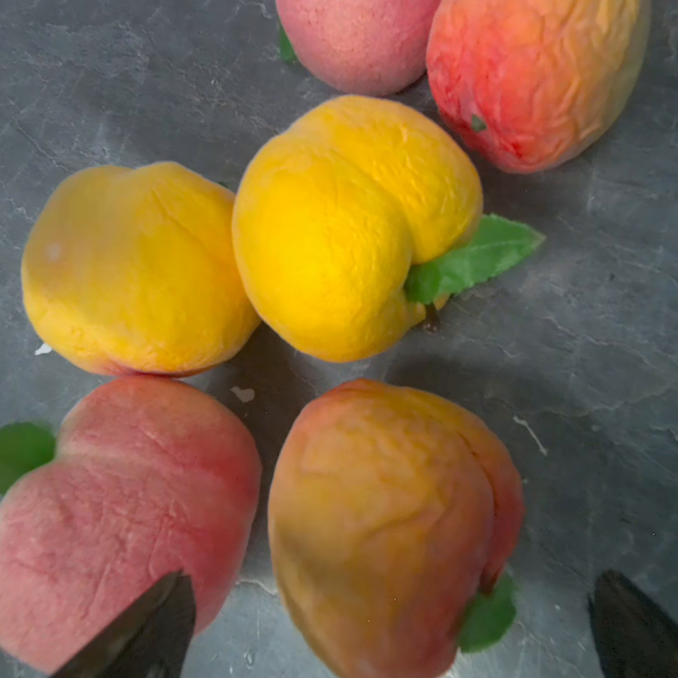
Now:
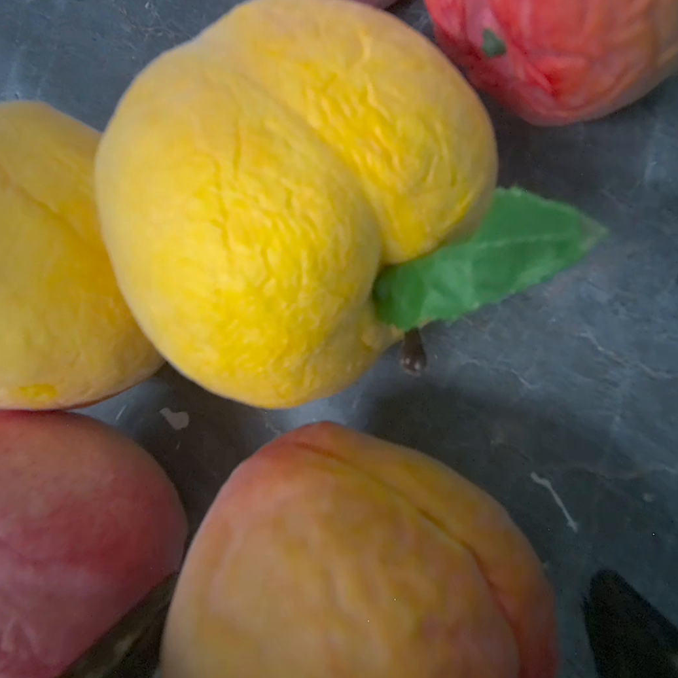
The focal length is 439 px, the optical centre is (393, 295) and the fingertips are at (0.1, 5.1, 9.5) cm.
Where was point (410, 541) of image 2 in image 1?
[421, 425]
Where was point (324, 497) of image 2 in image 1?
[367, 409]
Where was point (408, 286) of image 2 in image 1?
[429, 275]
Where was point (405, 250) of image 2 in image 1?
[427, 254]
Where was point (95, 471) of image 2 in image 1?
[210, 413]
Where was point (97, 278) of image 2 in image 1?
[218, 279]
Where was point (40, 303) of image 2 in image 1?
[185, 294]
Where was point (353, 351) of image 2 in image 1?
[394, 321]
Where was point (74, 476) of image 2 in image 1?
[198, 415]
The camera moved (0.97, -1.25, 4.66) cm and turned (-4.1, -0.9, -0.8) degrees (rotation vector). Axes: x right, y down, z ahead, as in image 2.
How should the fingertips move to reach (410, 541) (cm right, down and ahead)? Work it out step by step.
Same point in image 1: (421, 425)
Lens distortion: small
Corrected for the turn = (421, 425) rotated by (4.1, 0.9, 0.8) degrees = (426, 392)
Shift in y = 392 − 541 = -149 px
Pixels from centre = 392 − 295 = 97 px
Depth = (focal length × move down − pixels from centre × move ahead) / shift = (439 × (-1.25) − 97 × 4.66) / (-149) = (-548.75 − 452.02) / (-149) = -1000.77 / (-149) = 6.7 cm
Right of the camera ≈ 0.3 cm
Down from the camera ≈ 3.5 cm
From the fingertips = (right, down, depth) − fingertips = (0.3, 3.5, 6.7) − (0.1, 5.1, 9.5) = (0.2, -1.6, -2.8) cm
Is that point where the fingertips would close? no
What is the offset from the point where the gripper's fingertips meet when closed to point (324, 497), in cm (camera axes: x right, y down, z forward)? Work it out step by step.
Same point in image 1: (367, 409)
Lens distortion: small
Corrected for the turn = (367, 409) rotated by (4.1, 0.9, 0.8) degrees = (373, 376)
Shift in y = 376 − 497 = -121 px
Pixels from centre = 376 − 295 = 81 px
Depth = (focal length × move down − pixels from centre × move ahead) / shift = (439 × (-1.25) − 81 × 4.66) / (-121) = (-548.75 − 377.46) / (-121) = -926.21 / (-121) = 7.7 cm
Right of the camera ≈ -1.2 cm
Down from the camera ≈ 3.3 cm
From the fingertips = (right, down, depth) − fingertips = (-1.2, 3.3, 7.7) − (0.1, 5.1, 9.5) = (-1.3, -1.8, -1.8) cm
Is that point where the fingertips would close? no
